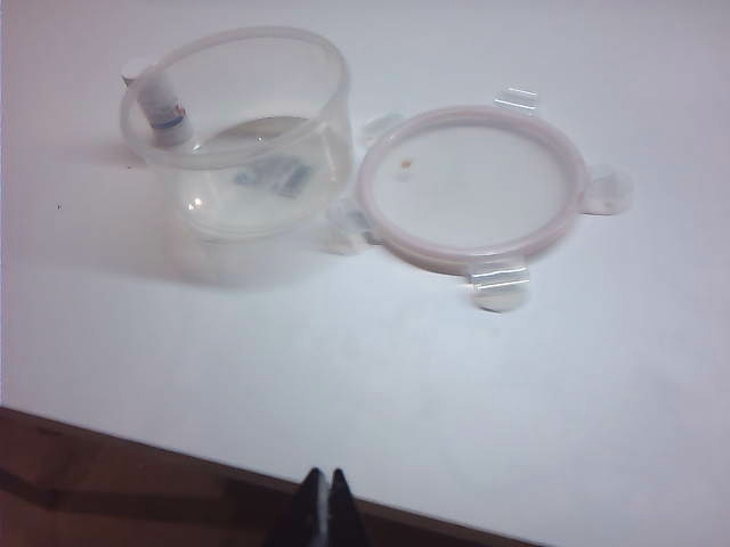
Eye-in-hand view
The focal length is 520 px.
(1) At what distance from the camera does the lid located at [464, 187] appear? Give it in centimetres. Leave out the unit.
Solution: 36.7
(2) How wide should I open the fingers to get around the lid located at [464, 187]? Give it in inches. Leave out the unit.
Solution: 6.2
